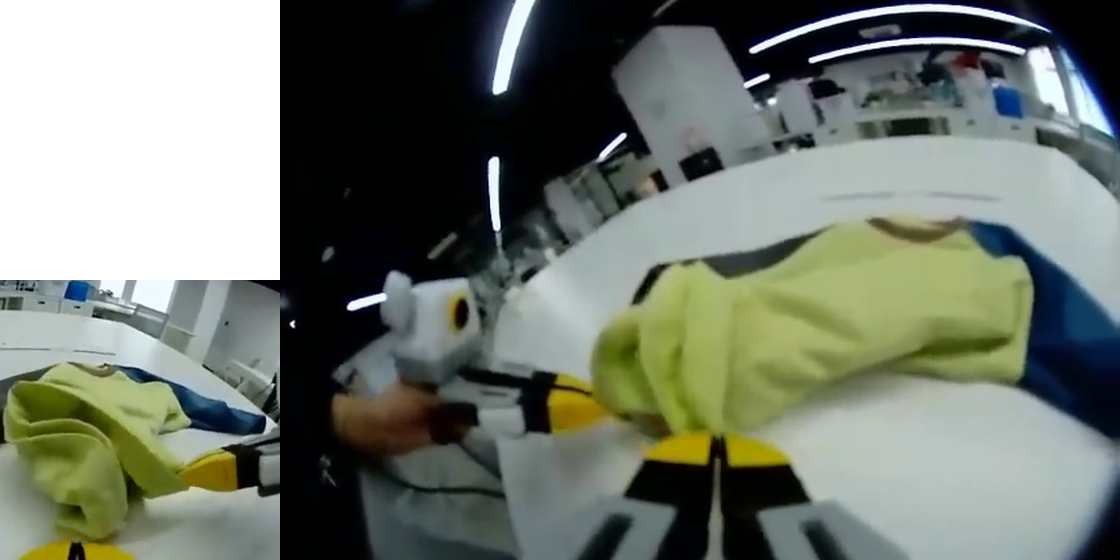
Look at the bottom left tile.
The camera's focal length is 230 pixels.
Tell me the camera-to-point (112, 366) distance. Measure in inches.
The depth is 17.2 inches.
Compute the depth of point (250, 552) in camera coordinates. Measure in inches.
Roughly 7.3 inches.
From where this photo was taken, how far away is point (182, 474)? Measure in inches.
Point (182, 474) sits about 6.5 inches away.
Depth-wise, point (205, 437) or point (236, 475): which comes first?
The closer one is point (236, 475).
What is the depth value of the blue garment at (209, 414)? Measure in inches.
Its depth is about 15.2 inches.
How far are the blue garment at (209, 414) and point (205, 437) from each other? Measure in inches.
I'd say 2.2 inches.
